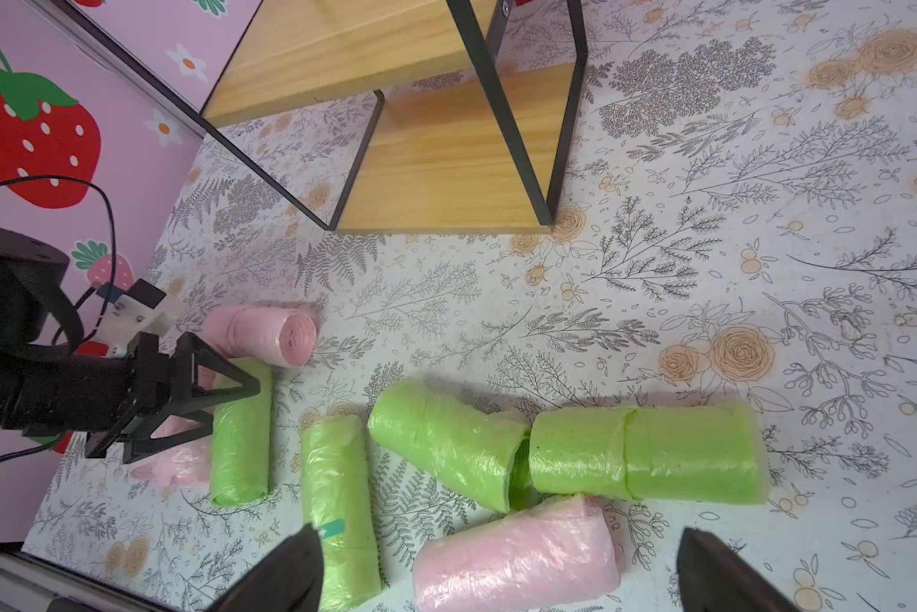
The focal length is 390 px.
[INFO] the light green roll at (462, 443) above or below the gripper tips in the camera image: Above.
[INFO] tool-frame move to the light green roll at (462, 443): 2.6 cm left, 10.4 cm down and 15.9 cm forward.
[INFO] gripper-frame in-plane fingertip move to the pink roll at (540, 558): 2.7 cm right and 13.8 cm down.
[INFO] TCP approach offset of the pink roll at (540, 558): 10.0 cm.
